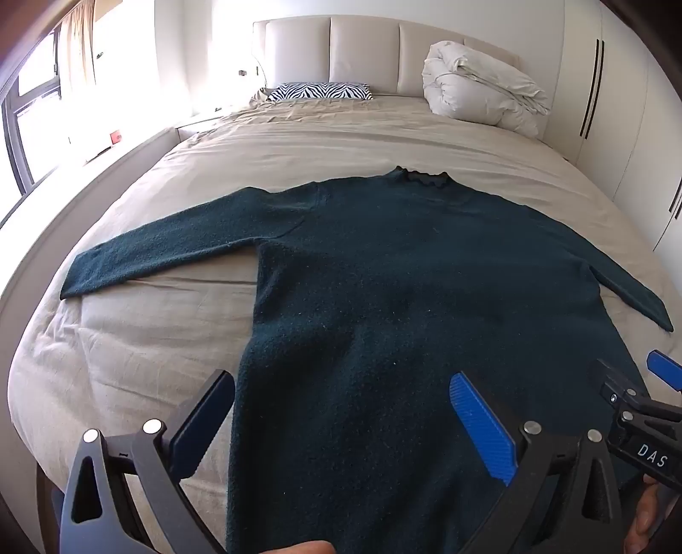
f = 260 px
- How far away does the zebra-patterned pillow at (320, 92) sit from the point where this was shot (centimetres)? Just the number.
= 112.8
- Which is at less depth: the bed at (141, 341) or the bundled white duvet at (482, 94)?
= bed
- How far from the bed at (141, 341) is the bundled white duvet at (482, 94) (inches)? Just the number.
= 54.6
